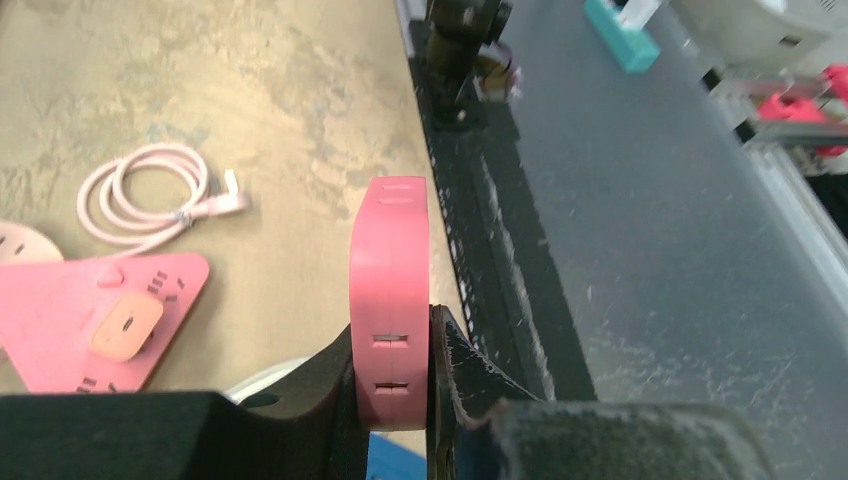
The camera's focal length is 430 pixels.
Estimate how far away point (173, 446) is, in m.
0.03
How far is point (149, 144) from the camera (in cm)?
41.9
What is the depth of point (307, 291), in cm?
38.9
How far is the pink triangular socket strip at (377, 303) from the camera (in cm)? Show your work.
Actual size ≈ 1.6 cm
Endpoints: (350, 303), (428, 303)
Size in the image = 428 - 350 = 78 px
Distance from the camera = focal length · actual size / size in the image = 430 · 1.6 / 78 = 8.8 cm
